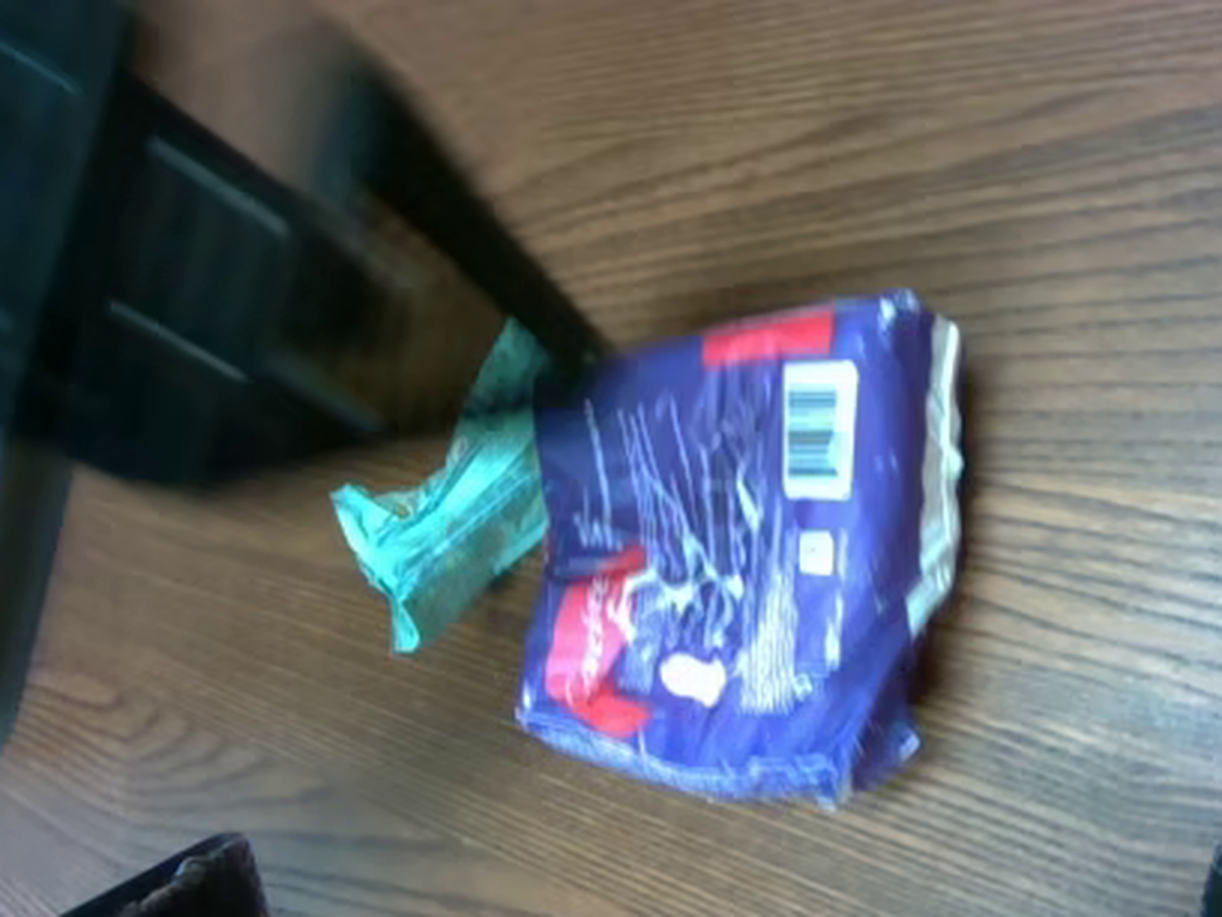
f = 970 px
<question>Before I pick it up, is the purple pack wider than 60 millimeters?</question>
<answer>yes</answer>
